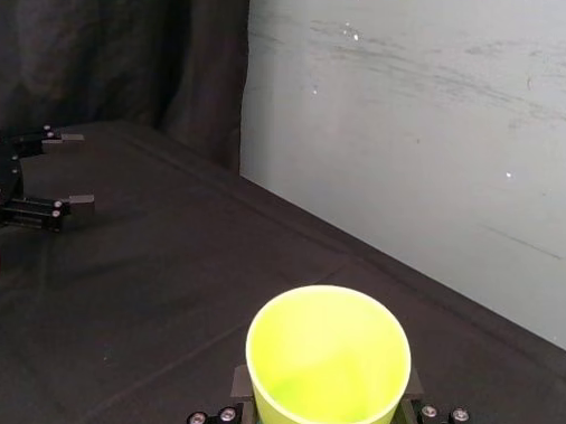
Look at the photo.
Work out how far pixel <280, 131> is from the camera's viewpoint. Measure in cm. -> roughly 97.5 centimeters
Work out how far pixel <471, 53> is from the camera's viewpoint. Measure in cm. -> roughly 62.1 centimeters
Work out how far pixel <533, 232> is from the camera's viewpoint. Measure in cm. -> roughly 61.3 centimeters
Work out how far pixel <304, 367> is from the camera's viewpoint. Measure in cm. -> roughly 17.8 centimeters
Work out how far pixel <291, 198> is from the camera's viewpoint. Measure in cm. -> roughly 100.5 centimeters
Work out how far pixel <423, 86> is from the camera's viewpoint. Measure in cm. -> roughly 69.1 centimeters
